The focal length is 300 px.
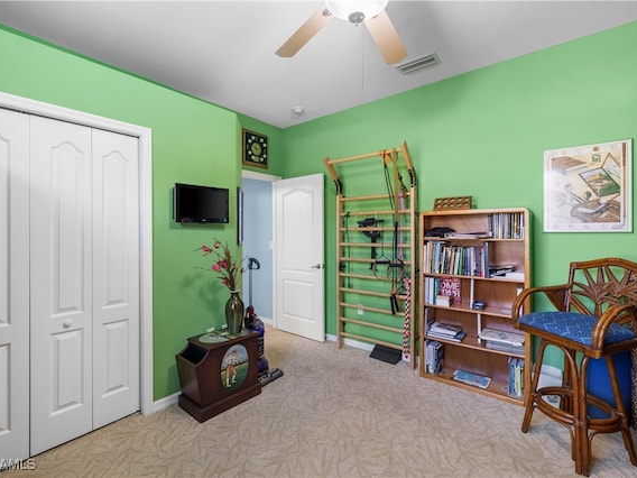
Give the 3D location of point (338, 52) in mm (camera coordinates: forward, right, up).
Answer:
(2504, 161, 1543)

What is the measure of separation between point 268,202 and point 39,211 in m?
2.87

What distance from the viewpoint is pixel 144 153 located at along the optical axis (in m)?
2.20

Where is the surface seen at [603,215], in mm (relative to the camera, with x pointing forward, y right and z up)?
(2265, 2122, 172)

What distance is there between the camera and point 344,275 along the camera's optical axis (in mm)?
3521

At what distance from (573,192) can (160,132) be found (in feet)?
10.6

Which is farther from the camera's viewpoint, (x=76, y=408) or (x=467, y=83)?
(x=467, y=83)

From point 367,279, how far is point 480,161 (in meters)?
1.69

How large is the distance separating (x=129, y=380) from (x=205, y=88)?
8.95ft

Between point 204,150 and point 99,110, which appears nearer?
point 99,110

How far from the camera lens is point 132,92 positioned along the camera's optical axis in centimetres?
215

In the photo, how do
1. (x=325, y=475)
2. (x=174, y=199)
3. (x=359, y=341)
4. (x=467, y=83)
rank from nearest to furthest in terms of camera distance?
(x=325, y=475) → (x=174, y=199) → (x=467, y=83) → (x=359, y=341)

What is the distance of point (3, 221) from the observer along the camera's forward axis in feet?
5.59

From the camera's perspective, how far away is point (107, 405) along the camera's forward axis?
2104mm

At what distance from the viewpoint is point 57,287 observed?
1896 mm

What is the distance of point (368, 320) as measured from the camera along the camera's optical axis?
3542 mm

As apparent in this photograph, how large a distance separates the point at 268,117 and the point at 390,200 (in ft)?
6.30

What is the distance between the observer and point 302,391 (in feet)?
8.53

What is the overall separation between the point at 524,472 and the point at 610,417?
0.67m

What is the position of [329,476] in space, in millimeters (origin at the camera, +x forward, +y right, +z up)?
(1693, 59, -1323)

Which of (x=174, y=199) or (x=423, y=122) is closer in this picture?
(x=174, y=199)

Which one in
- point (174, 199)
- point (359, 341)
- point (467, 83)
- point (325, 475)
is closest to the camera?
point (325, 475)

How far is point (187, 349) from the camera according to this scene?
2422mm
